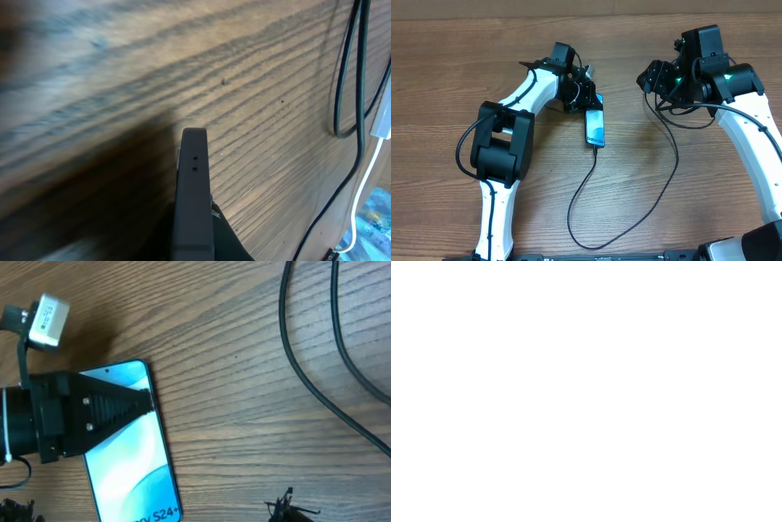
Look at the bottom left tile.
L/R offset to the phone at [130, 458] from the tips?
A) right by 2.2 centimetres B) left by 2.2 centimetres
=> B
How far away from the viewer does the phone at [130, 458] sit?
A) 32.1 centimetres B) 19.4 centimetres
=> A
